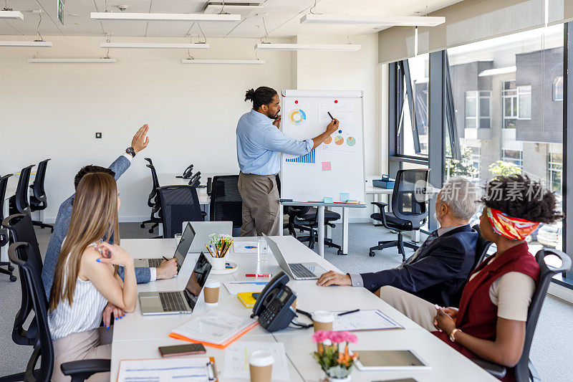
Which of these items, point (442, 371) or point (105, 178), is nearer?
point (442, 371)

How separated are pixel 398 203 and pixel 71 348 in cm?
482

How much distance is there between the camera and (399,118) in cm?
880

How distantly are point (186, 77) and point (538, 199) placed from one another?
25.2 ft

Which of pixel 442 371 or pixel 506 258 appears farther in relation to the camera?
pixel 506 258

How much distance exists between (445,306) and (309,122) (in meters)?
2.67

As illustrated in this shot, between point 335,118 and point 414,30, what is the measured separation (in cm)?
293

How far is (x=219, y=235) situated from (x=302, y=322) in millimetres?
1142

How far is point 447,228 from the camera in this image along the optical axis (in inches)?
111

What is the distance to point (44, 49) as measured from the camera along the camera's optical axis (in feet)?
28.6

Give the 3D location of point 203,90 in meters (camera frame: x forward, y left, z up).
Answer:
(9.12, 1.34, 1.62)

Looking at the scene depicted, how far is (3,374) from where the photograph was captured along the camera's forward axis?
3426 mm

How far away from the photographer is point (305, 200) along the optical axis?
5.20m

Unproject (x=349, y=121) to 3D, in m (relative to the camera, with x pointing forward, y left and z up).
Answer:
(5.27, -0.58, 0.65)

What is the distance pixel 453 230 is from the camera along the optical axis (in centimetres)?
279

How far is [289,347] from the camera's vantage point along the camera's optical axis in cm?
198

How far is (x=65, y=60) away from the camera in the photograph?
8242mm

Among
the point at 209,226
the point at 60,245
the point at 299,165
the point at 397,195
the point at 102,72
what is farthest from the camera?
the point at 102,72

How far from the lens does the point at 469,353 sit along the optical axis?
84.2 inches

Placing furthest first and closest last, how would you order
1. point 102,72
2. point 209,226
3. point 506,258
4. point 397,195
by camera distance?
1. point 102,72
2. point 397,195
3. point 209,226
4. point 506,258

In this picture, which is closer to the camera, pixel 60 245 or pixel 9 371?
pixel 60 245

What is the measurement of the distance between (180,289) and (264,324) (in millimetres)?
732

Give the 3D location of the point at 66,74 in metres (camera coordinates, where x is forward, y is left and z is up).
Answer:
(8.83, 3.43, 1.81)
